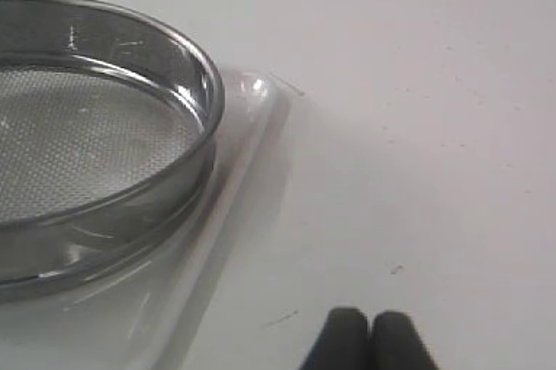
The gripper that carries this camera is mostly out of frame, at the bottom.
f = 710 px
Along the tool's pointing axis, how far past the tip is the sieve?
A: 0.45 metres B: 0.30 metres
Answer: B
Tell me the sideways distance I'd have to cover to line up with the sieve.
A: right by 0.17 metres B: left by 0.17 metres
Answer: B
